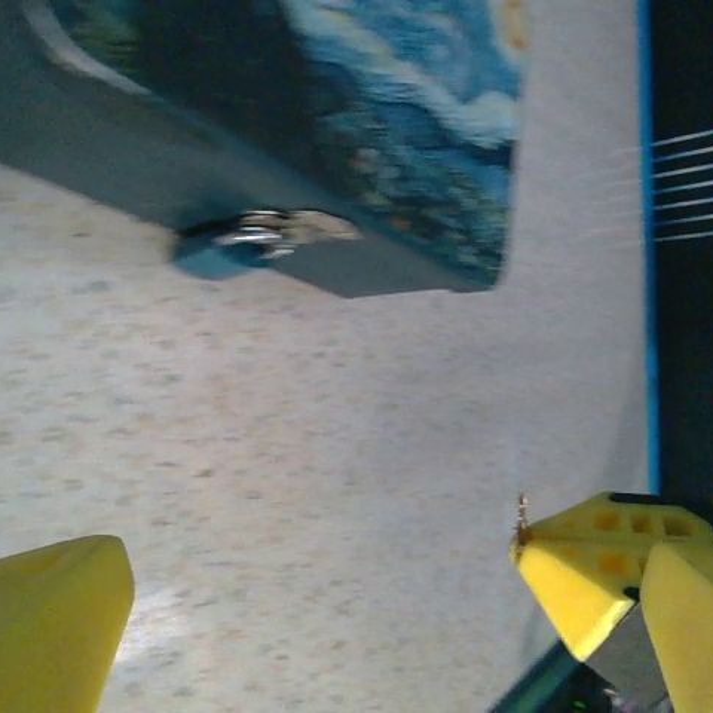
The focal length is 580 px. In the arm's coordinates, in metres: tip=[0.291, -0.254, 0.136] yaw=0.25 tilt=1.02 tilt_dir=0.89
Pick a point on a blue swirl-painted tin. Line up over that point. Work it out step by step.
Blue swirl-painted tin: pixel (392, 91)
Where the gripper would land: (58, 486)
Error right in the image ≈ 0.058 m
Error up in the image ≈ 0.117 m
Image right, in the arm's axes = (cos(yaw), sin(yaw)) = (cos(0.25), sin(0.25)) = (0.969, 0.247)
Image up, in the arm's axes = (-sin(yaw), cos(yaw)) = (-0.247, 0.969)
Move = error right * image right + error up * image up = 0.058 * (0.969, 0.247) + 0.117 * (-0.247, 0.969) = (0.027, 0.128) m
Goal = tip + move = (0.291, -0.254) + (0.027, 0.128) = (0.318, -0.126) m
Length of the move = sqrt(0.027^2 + 0.128^2) = 0.131 m
Already lined up (within 0.02 m)? 0.131 >= 0.02, so no
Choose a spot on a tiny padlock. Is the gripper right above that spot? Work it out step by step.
Tiny padlock: pixel (266, 233)
Where the gripper would land: (58, 486)
Error right in the image ≈ 0.040 m
Error up in the image ≈ 0.076 m
Image right, in the arm's axes = (cos(yaw), sin(yaw)) = (cos(0.25), sin(0.25)) = (0.969, 0.247)
Image up, in the arm's axes = (-sin(yaw), cos(yaw)) = (-0.247, 0.969)
Move = error right * image right + error up * image up = 0.040 * (0.969, 0.247) + 0.076 * (-0.247, 0.969) = (0.020, 0.084) m
Goal = tip + move = (0.291, -0.254) + (0.020, 0.084) = (0.311, -0.170) m
Length of the move = sqrt(0.020^2 + 0.084^2) = 0.086 m
Lined up (within 0.02 m)? 0.086 >= 0.02, so no
